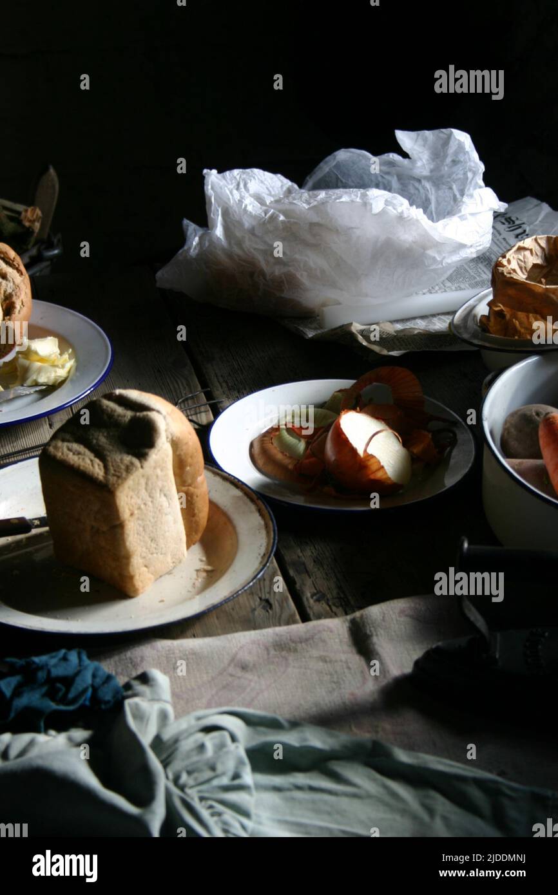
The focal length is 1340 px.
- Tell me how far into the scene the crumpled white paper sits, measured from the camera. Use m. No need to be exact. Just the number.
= 1.3
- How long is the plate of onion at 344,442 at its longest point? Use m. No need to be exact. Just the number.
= 0.2
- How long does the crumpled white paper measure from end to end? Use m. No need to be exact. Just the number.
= 0.3
